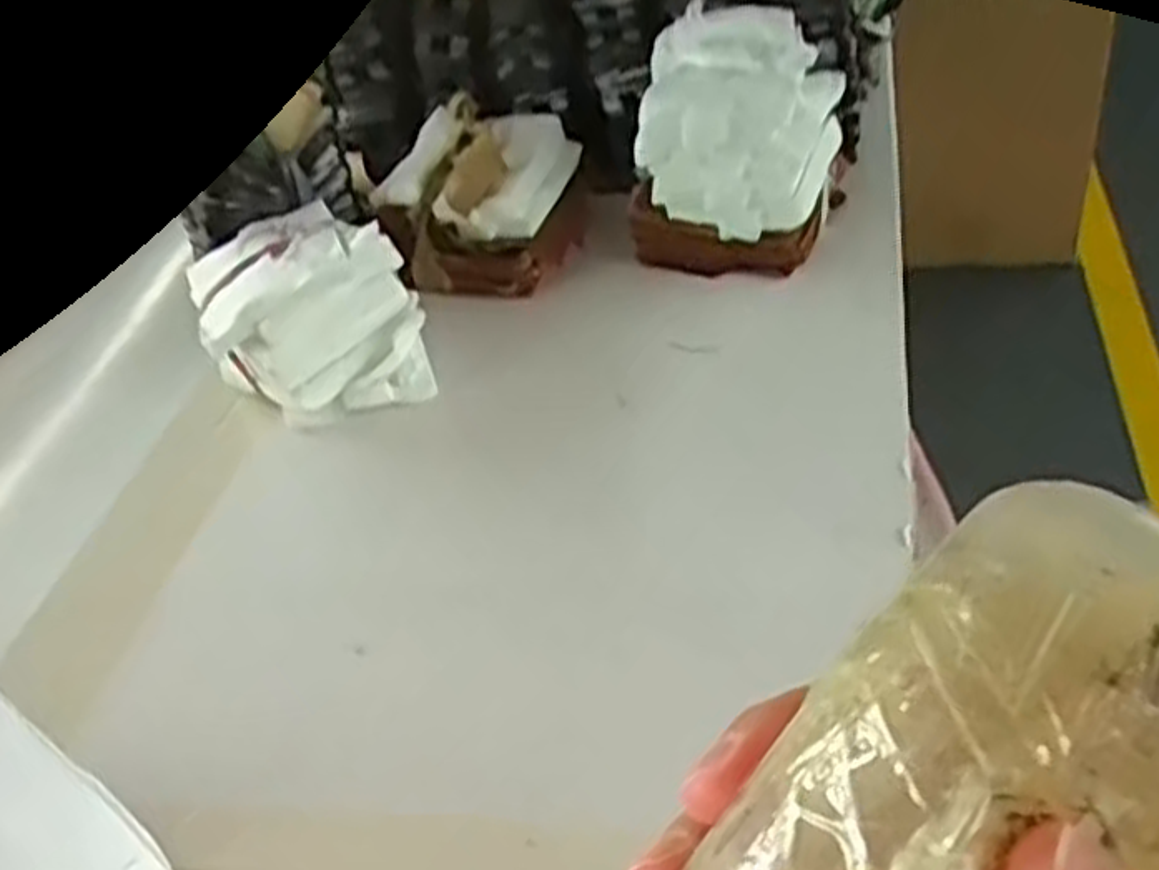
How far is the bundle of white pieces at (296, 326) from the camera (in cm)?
81.5
